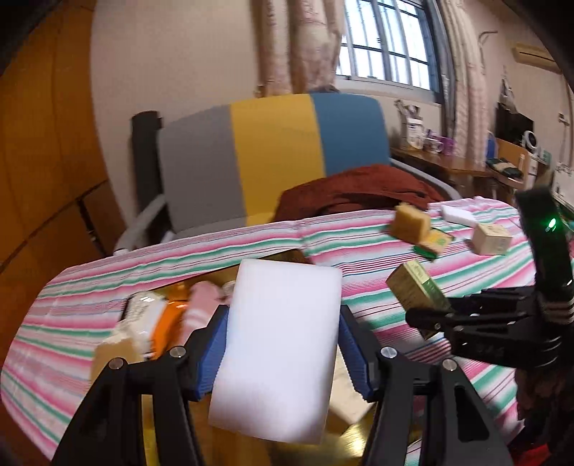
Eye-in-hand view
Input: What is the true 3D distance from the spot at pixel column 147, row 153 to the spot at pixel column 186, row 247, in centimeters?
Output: around 81.4 cm
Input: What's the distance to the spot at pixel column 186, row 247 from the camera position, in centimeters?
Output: around 45.8 cm
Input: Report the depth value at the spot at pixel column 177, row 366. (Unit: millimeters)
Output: around 67 mm
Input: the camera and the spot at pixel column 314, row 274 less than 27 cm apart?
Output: yes
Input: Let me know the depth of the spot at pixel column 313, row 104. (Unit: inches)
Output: around 33.6 in
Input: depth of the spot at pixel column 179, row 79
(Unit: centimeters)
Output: around 84.9 cm
